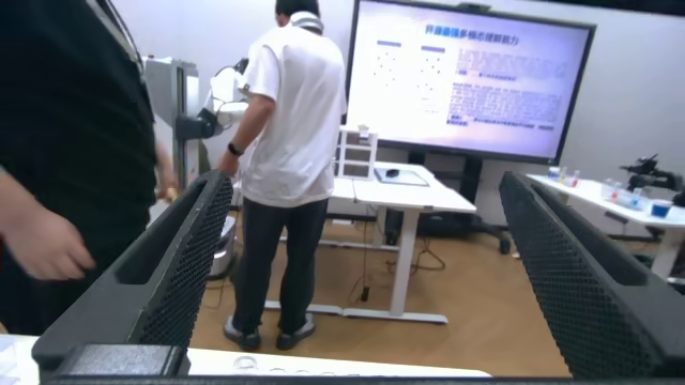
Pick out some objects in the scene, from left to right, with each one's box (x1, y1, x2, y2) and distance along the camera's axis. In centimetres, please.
1. clear plastic cup: [233, 356, 258, 375], 59.2 cm
2. white shelf rack: [334, 125, 378, 181], 201.1 cm
3. large display screen: [347, 0, 594, 164], 278.4 cm
4. small bottle: [602, 179, 614, 200], 222.8 cm
5. blue cup: [652, 200, 672, 218], 181.0 cm

